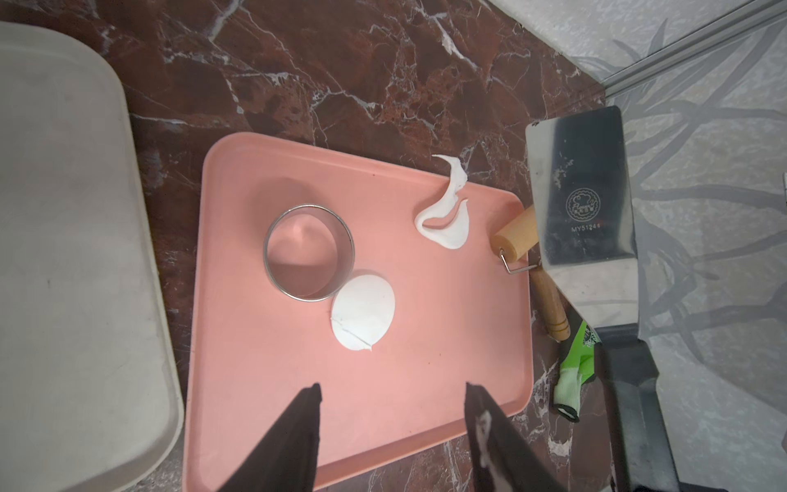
Comparing the wooden roller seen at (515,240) and the pink tray seen at (266,347), the object at the smaller distance from the gripper's fingertips is the pink tray.
Along the image's vertical axis, the metal scraper is displaced from the dough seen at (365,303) in this direction: up.
The photo shows the metal scraper, relative to the pink tray seen at (266,347), on the right.
To avoid the dough, the gripper should sidestep right.
Pushing the metal scraper to the wooden roller moves it, in depth from the camera, farther
